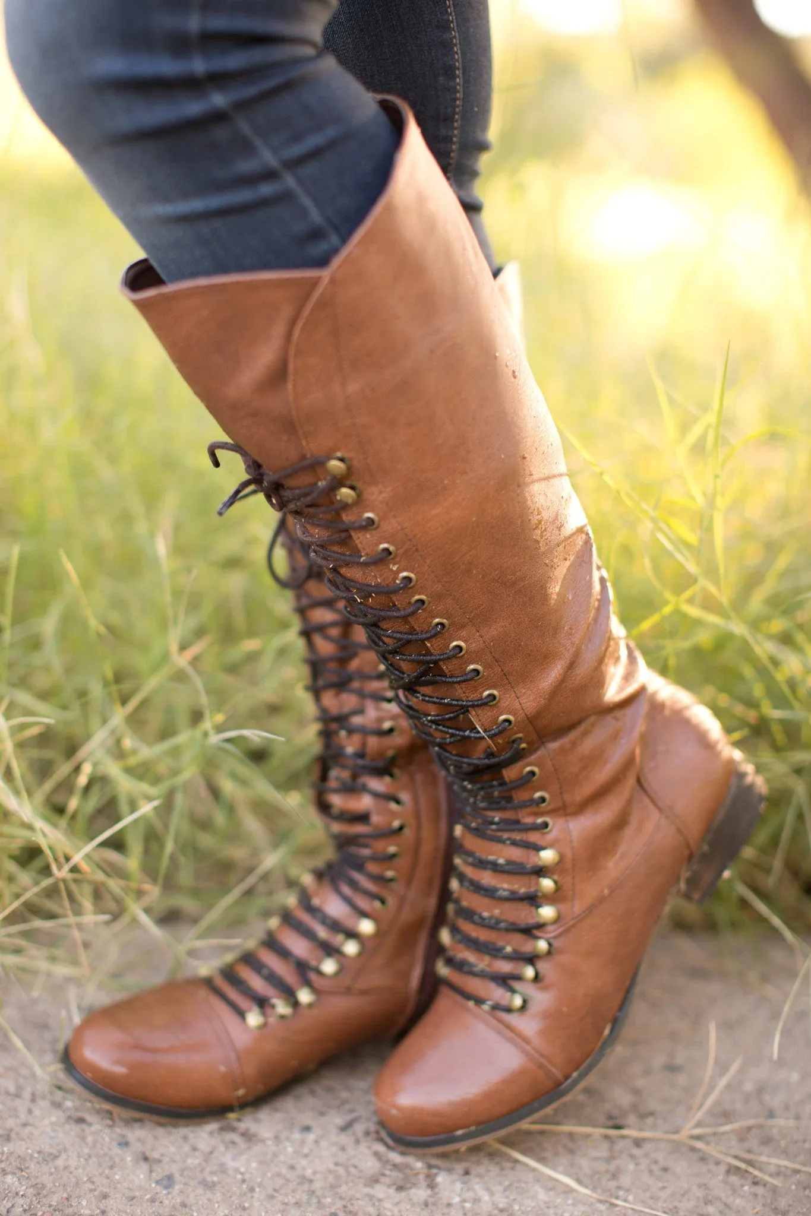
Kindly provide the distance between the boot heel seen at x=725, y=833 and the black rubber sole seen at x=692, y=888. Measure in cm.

3.0 cm

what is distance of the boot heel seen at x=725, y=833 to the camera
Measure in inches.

24.8 in

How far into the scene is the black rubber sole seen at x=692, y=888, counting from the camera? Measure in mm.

634 mm

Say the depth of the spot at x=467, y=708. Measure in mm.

560 mm

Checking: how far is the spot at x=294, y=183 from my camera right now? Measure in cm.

48.0 cm

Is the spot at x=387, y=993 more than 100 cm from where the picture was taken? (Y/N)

N

